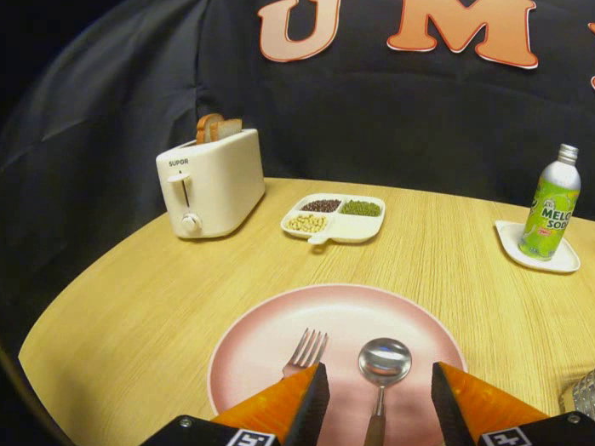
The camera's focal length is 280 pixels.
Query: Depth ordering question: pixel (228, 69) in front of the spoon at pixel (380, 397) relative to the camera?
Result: No.
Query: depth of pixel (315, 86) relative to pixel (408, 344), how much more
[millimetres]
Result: 436
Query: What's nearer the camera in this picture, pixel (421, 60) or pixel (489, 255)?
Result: pixel (489, 255)
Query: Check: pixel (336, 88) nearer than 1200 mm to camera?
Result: Yes.
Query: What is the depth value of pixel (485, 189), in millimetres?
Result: 543
